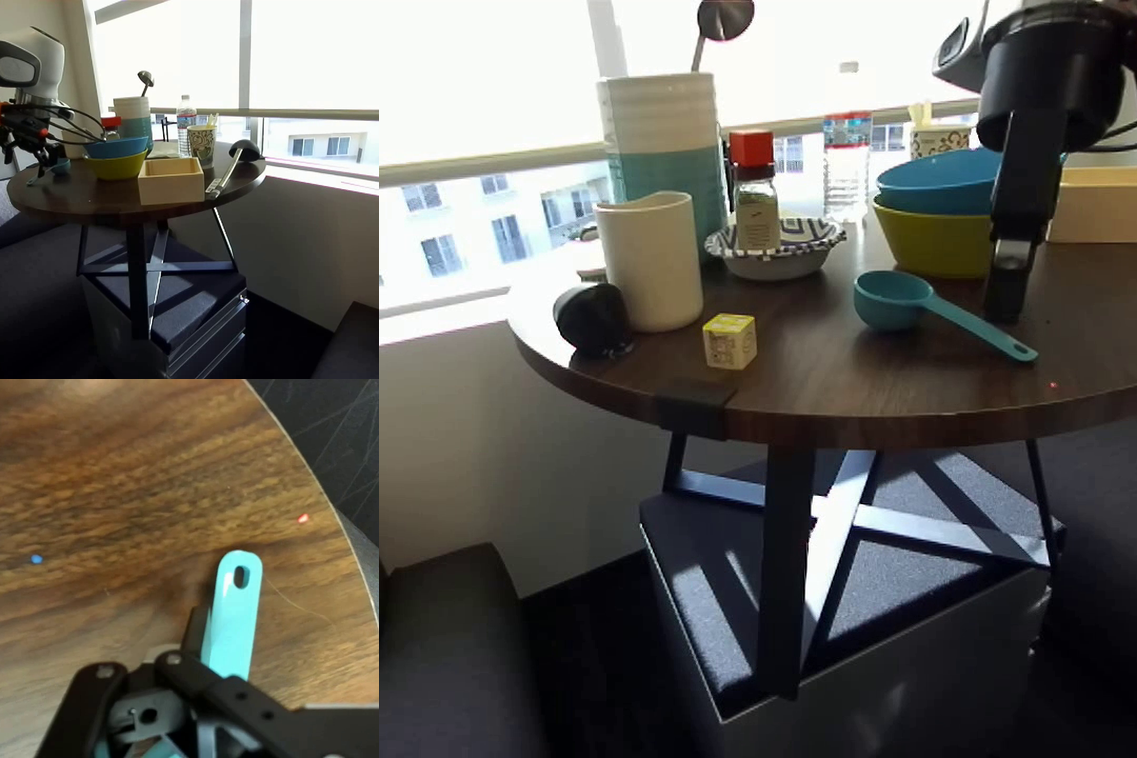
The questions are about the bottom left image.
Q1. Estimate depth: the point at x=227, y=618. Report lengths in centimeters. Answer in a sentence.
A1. From where the picture was taken, the point at x=227, y=618 is about 17.8 centimeters away.

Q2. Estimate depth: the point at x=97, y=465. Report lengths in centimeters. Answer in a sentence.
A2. From where the picture was taken, the point at x=97, y=465 is about 14.9 centimeters away.

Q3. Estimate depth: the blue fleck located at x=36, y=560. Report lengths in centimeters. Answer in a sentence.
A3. From where the picture was taken, the blue fleck located at x=36, y=560 is about 15.3 centimeters away.

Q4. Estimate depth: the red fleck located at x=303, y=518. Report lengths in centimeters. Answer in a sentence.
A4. From where the picture was taken, the red fleck located at x=303, y=518 is about 18.1 centimeters away.

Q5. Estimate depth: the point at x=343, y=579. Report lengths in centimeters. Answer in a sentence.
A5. From where the picture was taken, the point at x=343, y=579 is about 20.1 centimeters away.

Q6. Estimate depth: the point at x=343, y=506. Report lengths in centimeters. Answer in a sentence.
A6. From where the picture was taken, the point at x=343, y=506 is about 138.6 centimeters away.

